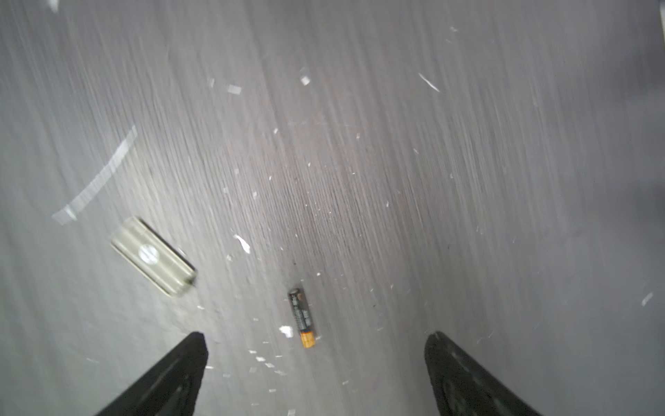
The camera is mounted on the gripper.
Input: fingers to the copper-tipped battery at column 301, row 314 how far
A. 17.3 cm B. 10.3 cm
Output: B
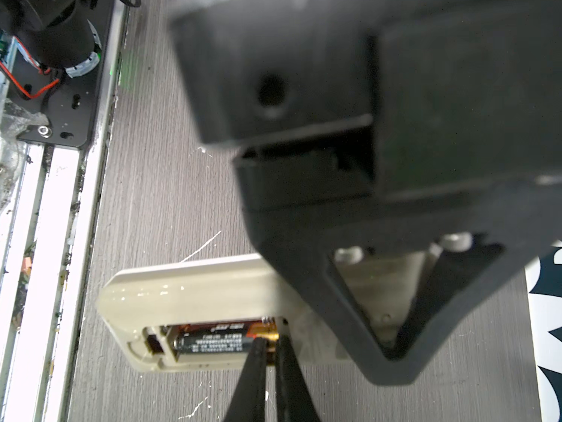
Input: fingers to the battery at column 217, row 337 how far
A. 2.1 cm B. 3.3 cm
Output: A
